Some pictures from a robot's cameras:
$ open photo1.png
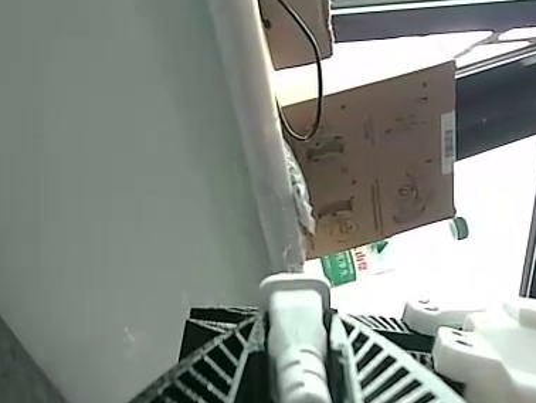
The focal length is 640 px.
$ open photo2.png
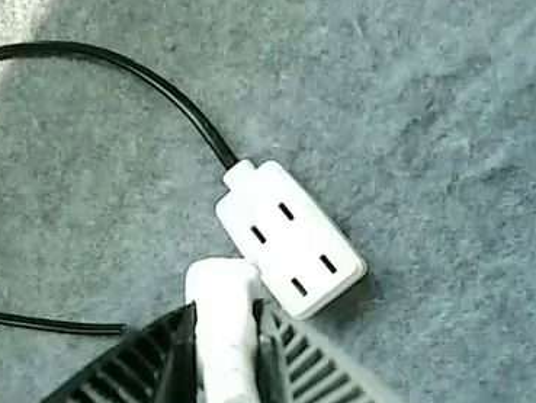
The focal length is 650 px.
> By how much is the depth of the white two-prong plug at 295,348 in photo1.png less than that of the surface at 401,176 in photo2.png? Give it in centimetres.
9.8 cm
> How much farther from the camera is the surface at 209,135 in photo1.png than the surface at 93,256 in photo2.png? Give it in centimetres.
25.9 cm
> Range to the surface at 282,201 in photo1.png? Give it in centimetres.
54.0 cm
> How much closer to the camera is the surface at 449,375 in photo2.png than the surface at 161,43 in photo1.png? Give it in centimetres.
23.6 cm
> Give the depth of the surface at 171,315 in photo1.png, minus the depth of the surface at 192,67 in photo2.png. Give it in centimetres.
39.7 cm
